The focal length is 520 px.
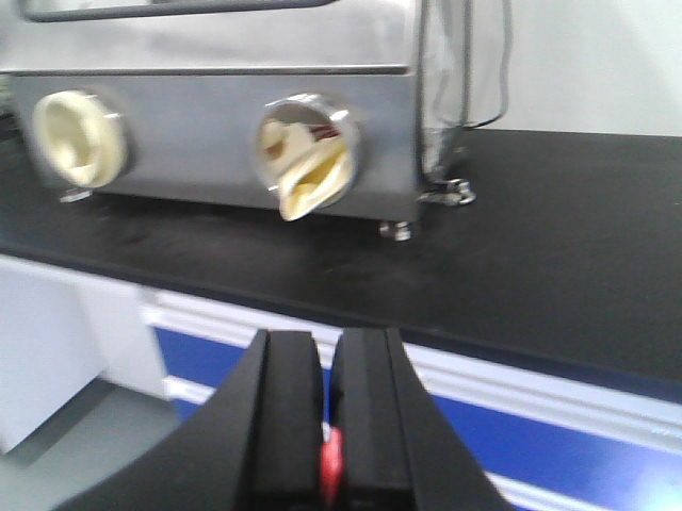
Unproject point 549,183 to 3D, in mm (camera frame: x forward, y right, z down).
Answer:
(860, 360, -78)

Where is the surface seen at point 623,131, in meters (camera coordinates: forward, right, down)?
(1.051, 0.587, -0.199)

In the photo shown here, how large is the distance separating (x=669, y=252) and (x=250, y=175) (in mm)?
550

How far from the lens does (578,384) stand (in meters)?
0.495

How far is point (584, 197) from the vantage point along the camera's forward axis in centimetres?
80.3

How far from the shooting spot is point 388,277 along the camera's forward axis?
25.52 inches

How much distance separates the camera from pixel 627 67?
1.001 metres

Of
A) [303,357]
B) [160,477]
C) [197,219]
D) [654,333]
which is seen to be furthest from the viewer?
[197,219]

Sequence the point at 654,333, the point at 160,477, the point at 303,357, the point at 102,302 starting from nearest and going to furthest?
the point at 160,477, the point at 303,357, the point at 654,333, the point at 102,302

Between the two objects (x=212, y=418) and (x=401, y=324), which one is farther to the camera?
(x=401, y=324)

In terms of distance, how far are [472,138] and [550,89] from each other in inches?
7.06

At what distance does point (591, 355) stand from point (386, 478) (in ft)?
1.624

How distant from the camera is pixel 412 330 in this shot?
55.6 cm

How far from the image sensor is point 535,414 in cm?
55.2

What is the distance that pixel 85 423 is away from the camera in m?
1.494

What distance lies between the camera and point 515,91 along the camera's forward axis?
1100 mm

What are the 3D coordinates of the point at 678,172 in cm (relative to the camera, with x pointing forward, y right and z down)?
(85.4, 56.5, -9.5)

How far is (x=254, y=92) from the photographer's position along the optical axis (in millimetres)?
688

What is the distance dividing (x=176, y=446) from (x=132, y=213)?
86.9cm

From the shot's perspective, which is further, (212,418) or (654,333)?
(654,333)

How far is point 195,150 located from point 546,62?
72.0cm

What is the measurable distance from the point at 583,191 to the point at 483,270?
29.8cm

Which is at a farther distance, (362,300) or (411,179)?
(411,179)
